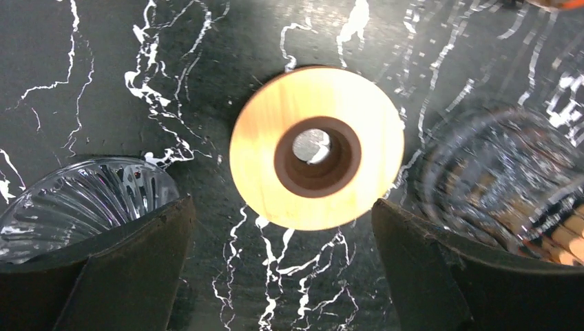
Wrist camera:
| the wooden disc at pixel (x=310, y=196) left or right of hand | right |
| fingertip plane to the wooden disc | 0.040 m |
